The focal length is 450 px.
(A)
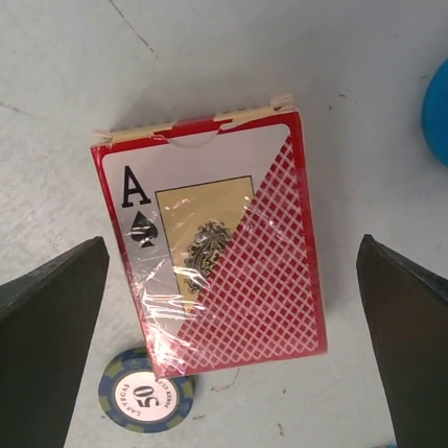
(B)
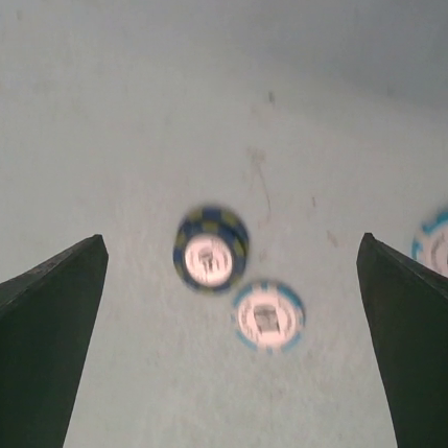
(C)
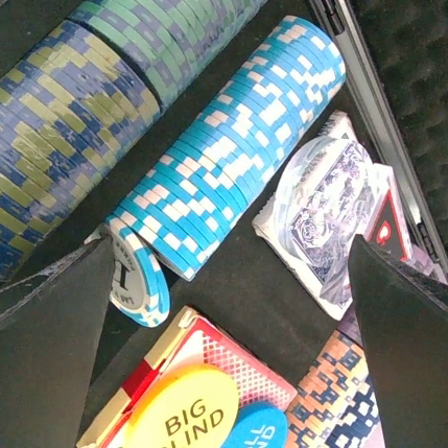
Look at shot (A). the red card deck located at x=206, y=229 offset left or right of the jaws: left: 0.8 cm
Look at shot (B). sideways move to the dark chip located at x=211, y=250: left: 1.0 cm
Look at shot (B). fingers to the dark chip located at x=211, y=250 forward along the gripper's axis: 4.7 cm
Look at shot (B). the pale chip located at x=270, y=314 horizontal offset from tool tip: right: 2.1 cm
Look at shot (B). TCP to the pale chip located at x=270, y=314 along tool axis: 2.3 cm
